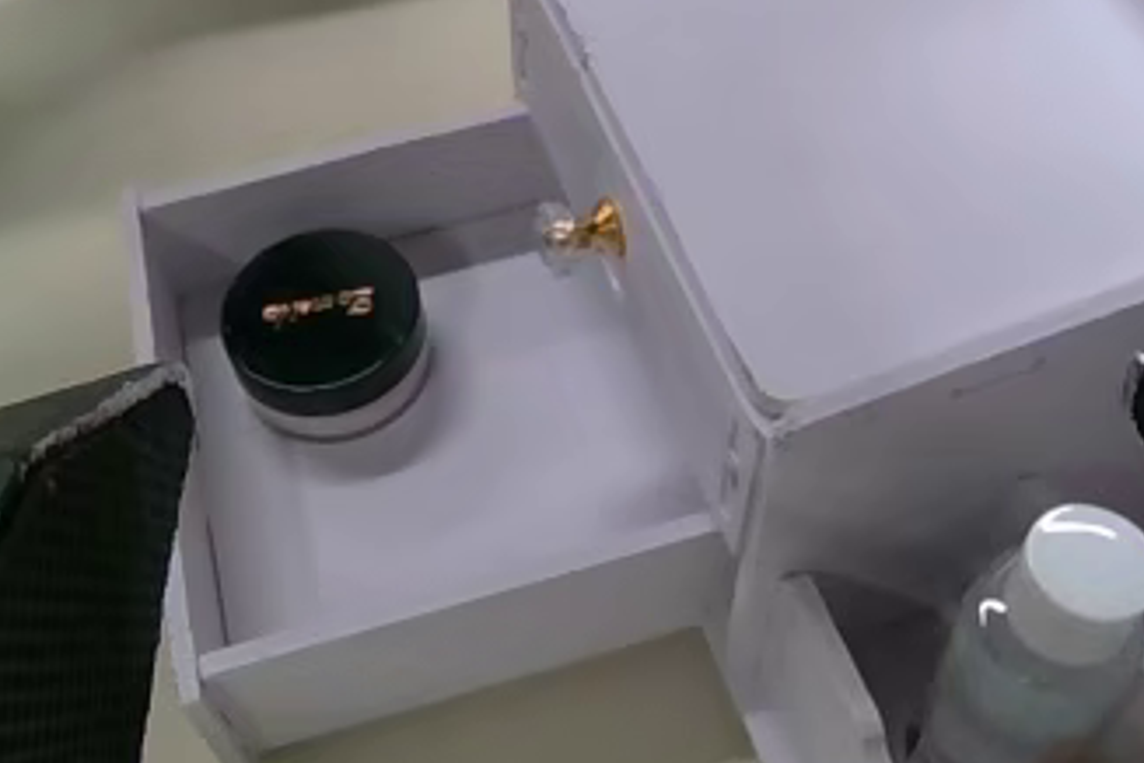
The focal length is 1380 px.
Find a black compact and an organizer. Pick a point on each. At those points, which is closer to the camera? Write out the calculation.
Black compact: pixel (327, 351), depth ≈ 34.5 cm
Organizer: pixel (1019, 64), depth ≈ 29.8 cm
Depths: 29.8 < 34.5
Closer to the camera: organizer
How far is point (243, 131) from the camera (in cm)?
45.0
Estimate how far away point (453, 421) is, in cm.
36.8
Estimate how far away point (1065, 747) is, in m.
0.25
